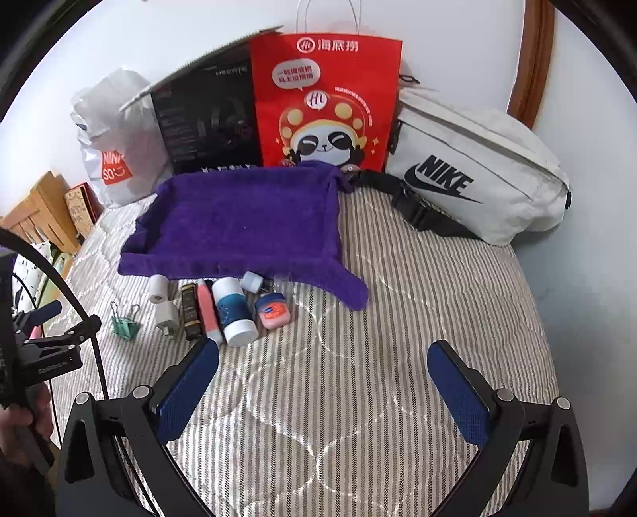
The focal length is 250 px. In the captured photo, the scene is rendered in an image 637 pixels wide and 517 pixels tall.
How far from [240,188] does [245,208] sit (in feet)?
0.191

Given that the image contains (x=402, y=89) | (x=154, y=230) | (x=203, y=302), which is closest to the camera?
(x=203, y=302)

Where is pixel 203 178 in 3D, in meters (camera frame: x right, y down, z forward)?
(-0.228, -0.175, 0.403)

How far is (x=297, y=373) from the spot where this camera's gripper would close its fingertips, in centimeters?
13.7

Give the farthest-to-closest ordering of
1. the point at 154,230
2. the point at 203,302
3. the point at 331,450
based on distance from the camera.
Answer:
the point at 154,230
the point at 203,302
the point at 331,450

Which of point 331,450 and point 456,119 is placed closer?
point 331,450

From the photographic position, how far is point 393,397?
0.738 ft

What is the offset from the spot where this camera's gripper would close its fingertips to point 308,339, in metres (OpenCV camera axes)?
(-0.018, 0.040, 0.136)

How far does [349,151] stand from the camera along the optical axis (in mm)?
398

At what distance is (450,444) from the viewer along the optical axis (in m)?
0.187

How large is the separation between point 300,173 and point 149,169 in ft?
1.081

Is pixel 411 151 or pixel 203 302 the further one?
pixel 411 151

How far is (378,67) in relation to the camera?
272mm

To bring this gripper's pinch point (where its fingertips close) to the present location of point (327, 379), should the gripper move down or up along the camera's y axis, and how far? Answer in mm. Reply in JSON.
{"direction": "down", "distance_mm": 77}

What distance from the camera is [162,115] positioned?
322 millimetres

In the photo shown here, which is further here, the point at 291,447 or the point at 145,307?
the point at 145,307

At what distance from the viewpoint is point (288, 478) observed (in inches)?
6.81

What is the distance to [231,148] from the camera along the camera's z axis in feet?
1.333

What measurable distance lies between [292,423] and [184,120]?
510mm

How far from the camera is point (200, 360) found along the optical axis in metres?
0.086

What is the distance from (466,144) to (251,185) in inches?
14.49

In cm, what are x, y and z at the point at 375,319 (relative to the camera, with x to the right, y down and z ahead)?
(6.0, 5.8, 27.8)

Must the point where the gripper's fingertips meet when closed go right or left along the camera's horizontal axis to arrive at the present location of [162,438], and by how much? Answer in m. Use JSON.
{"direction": "left", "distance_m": 0.052}

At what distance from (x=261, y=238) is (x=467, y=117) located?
367 mm

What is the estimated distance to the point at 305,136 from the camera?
0.373m

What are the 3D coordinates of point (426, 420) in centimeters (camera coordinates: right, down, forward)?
(10.9, 15.8, 20.7)

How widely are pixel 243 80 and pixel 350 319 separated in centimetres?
40.4
